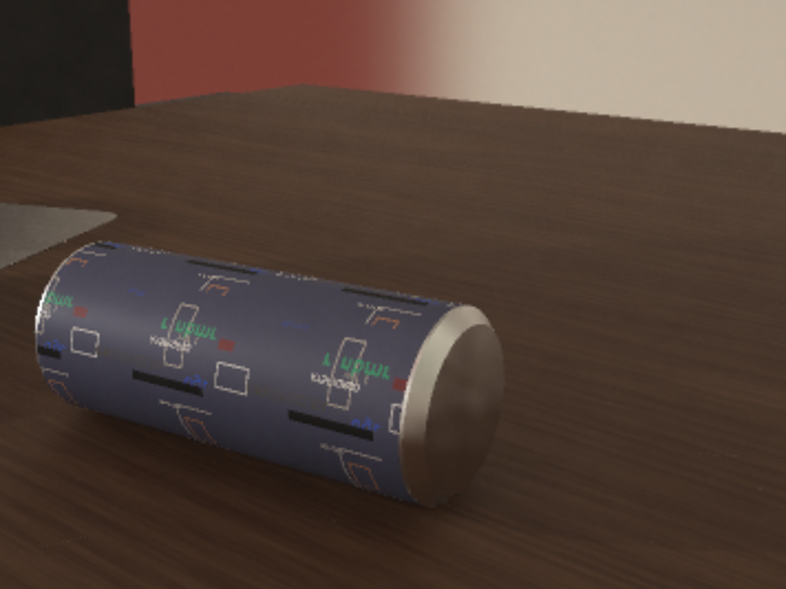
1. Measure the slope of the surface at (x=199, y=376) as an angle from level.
Approx. 81°.
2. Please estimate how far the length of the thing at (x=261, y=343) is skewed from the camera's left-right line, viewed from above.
Approx. 30°.
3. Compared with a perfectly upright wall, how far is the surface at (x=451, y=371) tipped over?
Approx. 1°.
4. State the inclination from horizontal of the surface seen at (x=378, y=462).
Approx. 73°.
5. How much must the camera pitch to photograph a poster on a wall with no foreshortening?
Approx. 17°.
